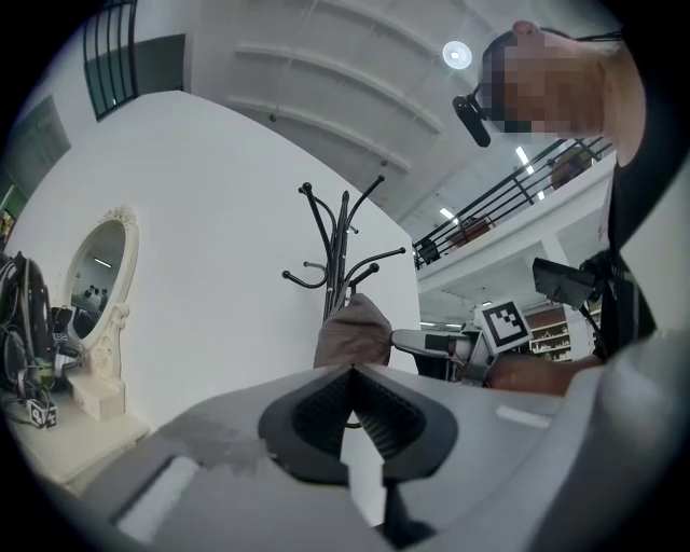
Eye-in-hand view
The depth of the spot at pixel x=461, y=146 is 9 feet.
The image puts the spot at pixel x=485, y=272 at a depth of 8 feet.
The distance between the lens and the spot at pixel x=475, y=295 is 12 feet.
Comparing the spot at pixel x=394, y=340 and the spot at pixel x=305, y=146, the smaller distance from the camera belongs to the spot at pixel x=394, y=340.
The extra depth of the spot at pixel x=424, y=317 over the spot at pixel x=295, y=233 is 14 feet.
The estimated distance from the spot at pixel x=485, y=272 to the spot at pixel x=305, y=146 is 17 feet.
